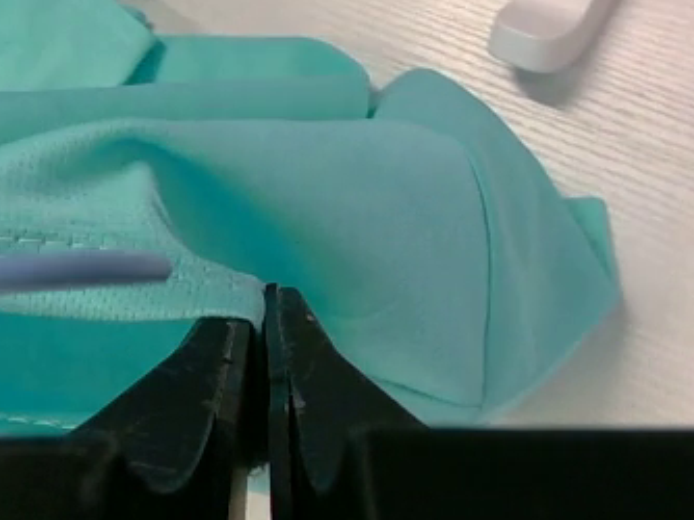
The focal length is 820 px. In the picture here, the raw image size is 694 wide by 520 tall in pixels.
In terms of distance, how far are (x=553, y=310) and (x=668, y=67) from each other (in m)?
0.103

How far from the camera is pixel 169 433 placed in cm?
8.1

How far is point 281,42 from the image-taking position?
37.3cm

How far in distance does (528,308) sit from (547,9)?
116 mm

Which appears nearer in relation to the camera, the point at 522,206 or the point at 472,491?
the point at 472,491

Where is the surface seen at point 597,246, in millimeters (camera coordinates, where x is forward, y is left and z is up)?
(304, -89, 5)

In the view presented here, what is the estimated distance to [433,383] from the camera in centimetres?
24.2

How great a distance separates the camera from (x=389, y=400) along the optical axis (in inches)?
3.72

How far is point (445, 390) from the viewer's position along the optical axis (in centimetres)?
24.6

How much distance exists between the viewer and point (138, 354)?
17.0 cm

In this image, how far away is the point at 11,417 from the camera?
0.169 m

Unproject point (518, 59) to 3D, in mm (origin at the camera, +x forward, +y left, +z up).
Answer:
(313, -64, 76)

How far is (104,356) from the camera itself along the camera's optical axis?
17.2cm

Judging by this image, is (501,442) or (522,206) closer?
(501,442)

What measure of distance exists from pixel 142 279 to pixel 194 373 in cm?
6.2

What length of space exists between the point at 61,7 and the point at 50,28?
0.51 inches

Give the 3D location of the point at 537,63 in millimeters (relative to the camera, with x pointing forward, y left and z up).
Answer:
(311, -71, 74)

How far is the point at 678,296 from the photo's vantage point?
29.7 cm

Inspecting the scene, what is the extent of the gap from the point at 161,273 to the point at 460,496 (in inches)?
5.06

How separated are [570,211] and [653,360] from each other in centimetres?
5.8
